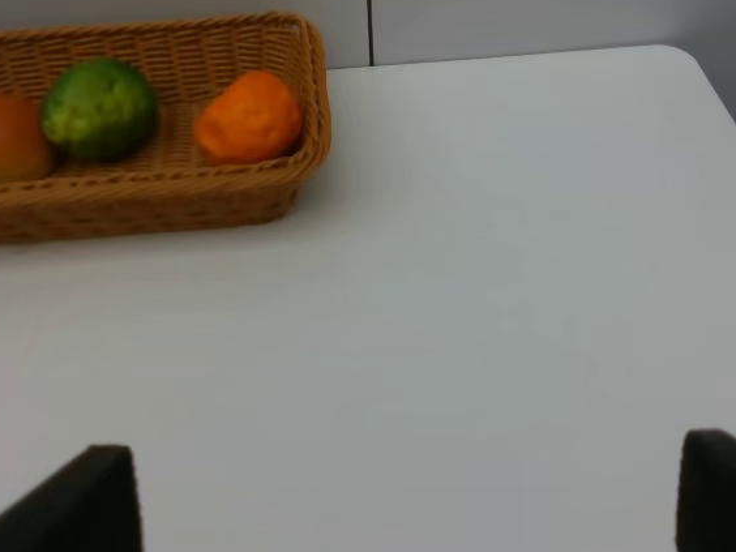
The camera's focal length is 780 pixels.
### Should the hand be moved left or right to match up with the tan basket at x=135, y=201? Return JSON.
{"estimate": "left"}

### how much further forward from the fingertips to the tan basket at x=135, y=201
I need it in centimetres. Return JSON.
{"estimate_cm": 39.0}

